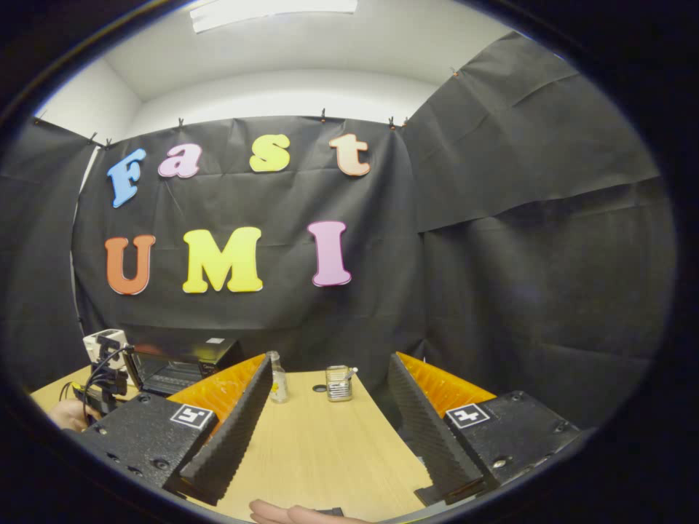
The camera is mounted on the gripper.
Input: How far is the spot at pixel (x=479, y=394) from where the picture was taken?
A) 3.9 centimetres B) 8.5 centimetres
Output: B) 8.5 centimetres
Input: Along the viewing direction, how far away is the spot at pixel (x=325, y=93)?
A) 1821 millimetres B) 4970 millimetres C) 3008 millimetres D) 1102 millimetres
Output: D) 1102 millimetres
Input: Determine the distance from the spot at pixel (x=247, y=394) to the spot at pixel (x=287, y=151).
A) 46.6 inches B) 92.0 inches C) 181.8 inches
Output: A) 46.6 inches
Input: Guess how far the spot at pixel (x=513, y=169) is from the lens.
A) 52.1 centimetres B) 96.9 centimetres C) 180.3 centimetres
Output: A) 52.1 centimetres
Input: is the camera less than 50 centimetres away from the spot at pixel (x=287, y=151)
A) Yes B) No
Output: B) No
